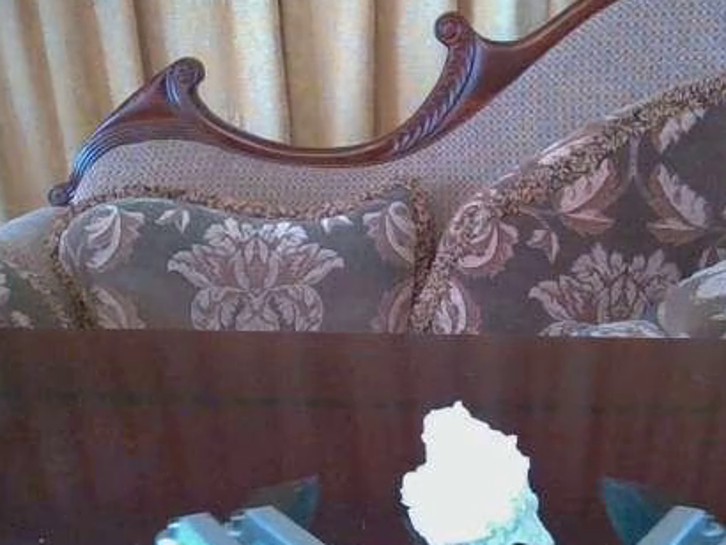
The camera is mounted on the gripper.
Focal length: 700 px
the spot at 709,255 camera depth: 1.1 m
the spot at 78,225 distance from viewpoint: 1.4 m
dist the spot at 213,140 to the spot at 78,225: 0.3 m
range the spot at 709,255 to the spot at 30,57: 1.9 m
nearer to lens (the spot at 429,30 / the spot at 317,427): the spot at 317,427
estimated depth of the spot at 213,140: 1.5 m
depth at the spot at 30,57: 2.1 m
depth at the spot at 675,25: 1.3 m
